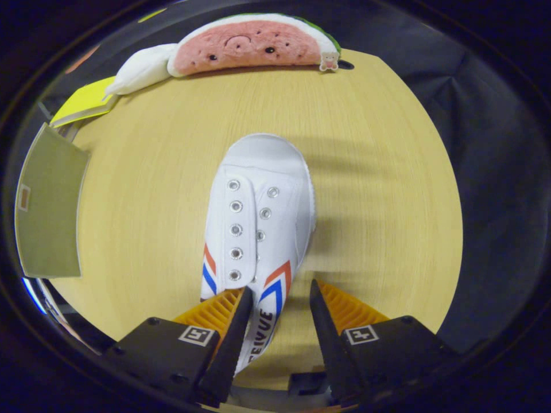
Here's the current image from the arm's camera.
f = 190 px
Prompt: How far away from the viewer does the white shoe located at [259, 223] sit in centimetres? Answer in JSON.
Response: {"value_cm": 13.0}

Prompt: Depth reading at the wooden table located at [150, 217] in centimetres? Answer in JSON.
Response: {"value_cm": 17.0}

Prompt: depth from camera for the point at [390, 229]
In centimetres, please. Answer in JSON.
Response: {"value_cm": 15.9}

Prompt: Which is farther out, the point at [318, 80] or the point at [367, 139]? Answer in JSON.
Response: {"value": "point at [318, 80]"}

Prompt: How far does the camera sit from the point at [351, 311] in centimetres? Answer in JSON.
Response: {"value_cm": 8.9}

Prompt: From this vantage point, how far off is the point at [364, 279] in centimetres? Answer in JSON.
Response: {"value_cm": 14.6}

Prompt: the camera and the point at [418, 271] less than 8.4 centimeters apart? Answer in JSON.
Response: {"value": false}

